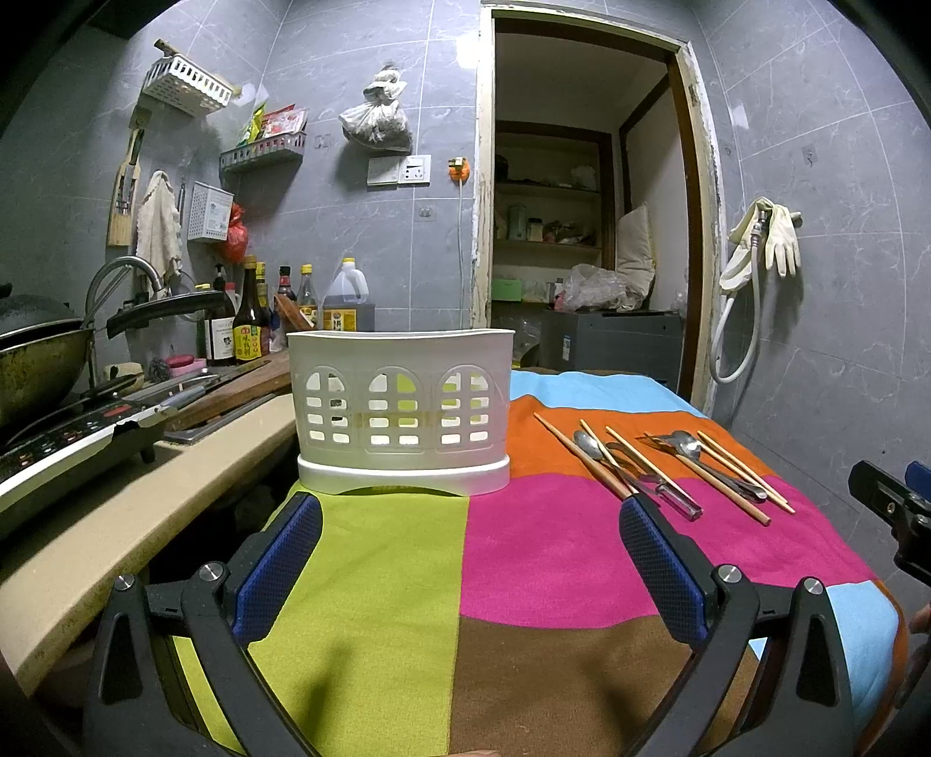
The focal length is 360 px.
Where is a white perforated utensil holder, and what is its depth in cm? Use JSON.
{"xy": [412, 408], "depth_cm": 26.0}
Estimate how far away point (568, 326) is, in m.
1.355
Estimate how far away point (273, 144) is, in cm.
68.4
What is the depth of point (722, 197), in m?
0.769
